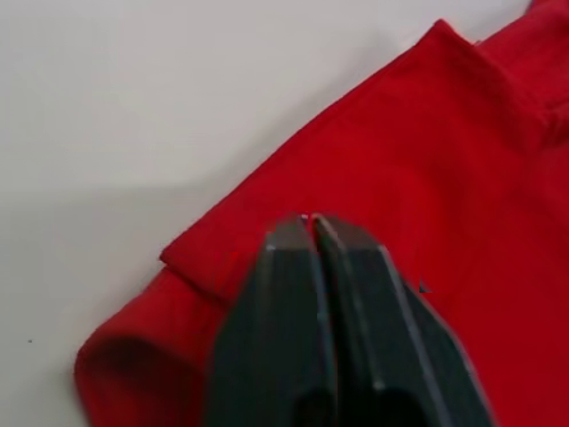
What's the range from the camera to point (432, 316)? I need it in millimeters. 68 millimeters or so.
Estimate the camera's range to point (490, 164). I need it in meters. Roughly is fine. It's roughly 0.15 meters from the lens.
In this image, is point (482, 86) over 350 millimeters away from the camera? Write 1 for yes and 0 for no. 0
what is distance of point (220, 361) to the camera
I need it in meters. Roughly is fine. Close to 0.06 meters.
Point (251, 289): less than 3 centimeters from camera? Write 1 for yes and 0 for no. 0
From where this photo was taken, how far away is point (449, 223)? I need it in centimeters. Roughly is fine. It's about 13 centimeters away.
